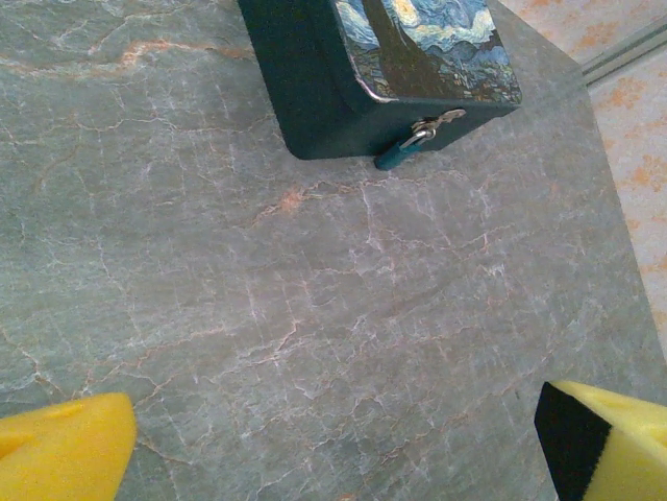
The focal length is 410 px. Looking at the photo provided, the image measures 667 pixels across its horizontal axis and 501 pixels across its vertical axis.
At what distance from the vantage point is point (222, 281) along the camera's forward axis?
0.209 meters

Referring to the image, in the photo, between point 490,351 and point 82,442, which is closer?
point 82,442

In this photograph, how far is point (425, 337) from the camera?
28.3 centimetres

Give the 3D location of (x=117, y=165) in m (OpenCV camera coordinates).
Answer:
(-0.100, -0.041, 0.193)

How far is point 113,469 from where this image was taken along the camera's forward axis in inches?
3.40

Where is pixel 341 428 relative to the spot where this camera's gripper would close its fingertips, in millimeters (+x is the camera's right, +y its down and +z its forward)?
(6, 63, 133)

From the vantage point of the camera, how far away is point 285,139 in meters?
0.256

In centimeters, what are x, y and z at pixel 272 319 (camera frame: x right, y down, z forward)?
(-3.0, 3.7, 22.0)

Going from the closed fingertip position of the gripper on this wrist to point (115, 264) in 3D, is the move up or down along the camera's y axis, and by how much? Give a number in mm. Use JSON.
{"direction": "up", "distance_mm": 29}

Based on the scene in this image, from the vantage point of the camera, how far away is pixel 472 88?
0.856ft

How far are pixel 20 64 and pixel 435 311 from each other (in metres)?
0.274

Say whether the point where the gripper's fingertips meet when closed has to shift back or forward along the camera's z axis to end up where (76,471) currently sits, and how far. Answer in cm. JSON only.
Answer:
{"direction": "back", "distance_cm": 1.8}

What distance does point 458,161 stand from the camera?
0.367 m

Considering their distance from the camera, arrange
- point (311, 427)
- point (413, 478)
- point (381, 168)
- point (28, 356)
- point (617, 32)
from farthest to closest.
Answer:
1. point (617, 32)
2. point (381, 168)
3. point (413, 478)
4. point (311, 427)
5. point (28, 356)

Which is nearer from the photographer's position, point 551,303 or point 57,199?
point 57,199

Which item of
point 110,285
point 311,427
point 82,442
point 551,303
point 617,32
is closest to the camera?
point 82,442

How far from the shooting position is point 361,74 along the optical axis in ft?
0.651

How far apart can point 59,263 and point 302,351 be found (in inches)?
4.84

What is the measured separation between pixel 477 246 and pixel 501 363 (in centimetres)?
9.7

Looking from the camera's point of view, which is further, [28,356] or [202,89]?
[202,89]

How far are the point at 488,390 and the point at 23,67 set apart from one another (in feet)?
1.120

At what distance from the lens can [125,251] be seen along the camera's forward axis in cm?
18.6

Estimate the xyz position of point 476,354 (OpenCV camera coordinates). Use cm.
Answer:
(11.3, 7.8, 31.1)

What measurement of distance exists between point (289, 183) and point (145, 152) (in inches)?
3.24

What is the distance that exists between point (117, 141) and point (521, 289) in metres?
0.341

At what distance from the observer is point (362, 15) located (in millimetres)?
212

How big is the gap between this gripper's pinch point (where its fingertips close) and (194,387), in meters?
0.116
